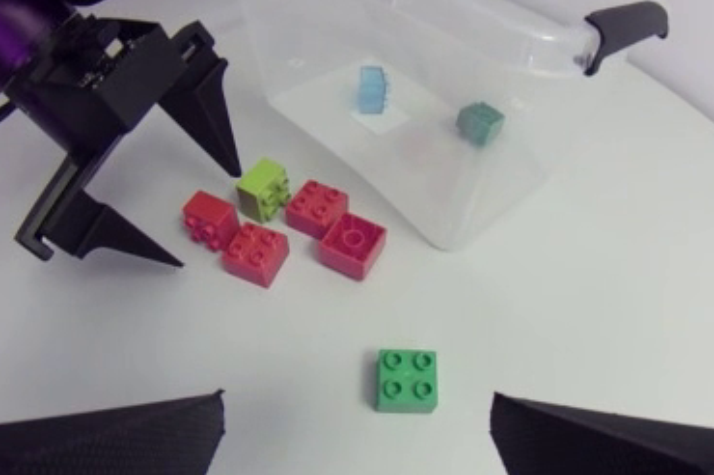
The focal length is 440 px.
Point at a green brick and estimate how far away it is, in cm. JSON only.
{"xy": [408, 385], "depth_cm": 23.0}
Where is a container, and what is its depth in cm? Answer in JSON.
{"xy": [477, 35], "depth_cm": 13.8}
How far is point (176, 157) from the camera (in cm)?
33.6
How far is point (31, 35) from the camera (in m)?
0.137
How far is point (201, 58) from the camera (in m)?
0.220
